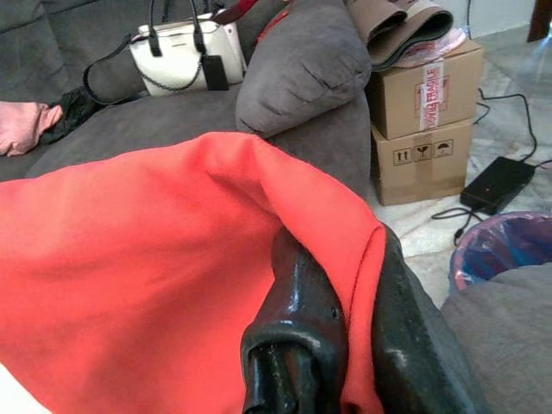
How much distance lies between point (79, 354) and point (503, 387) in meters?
0.231

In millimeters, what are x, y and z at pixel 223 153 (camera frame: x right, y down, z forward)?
(-12, -12, 82)

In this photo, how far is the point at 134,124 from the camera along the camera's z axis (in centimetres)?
91.5

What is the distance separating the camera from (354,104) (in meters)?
0.655

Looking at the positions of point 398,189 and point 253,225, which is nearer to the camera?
point 253,225

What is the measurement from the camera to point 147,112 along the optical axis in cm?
94.7

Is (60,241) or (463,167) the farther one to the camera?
(463,167)

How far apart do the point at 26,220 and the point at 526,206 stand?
3.628 feet

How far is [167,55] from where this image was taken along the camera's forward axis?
932 mm

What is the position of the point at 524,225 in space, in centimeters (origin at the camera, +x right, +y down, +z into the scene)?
(43.7, 3.9, 61.2)

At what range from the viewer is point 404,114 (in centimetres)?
85.9

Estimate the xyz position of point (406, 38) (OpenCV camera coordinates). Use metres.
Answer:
(0.264, -0.333, 0.705)

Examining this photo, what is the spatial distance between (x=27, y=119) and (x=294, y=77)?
0.935 meters

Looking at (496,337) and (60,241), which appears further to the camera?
(496,337)

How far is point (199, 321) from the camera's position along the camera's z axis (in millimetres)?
118

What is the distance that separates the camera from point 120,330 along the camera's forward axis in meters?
0.120

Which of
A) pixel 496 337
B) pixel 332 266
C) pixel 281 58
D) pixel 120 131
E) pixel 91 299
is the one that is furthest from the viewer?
pixel 120 131

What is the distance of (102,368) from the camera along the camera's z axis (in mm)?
129

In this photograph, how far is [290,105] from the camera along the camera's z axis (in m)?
0.630

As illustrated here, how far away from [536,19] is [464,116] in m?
0.980

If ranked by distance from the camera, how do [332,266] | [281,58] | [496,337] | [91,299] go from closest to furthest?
[332,266] → [91,299] → [496,337] → [281,58]

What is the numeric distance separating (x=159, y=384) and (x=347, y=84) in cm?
57.8

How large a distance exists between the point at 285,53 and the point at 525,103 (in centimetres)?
102.4
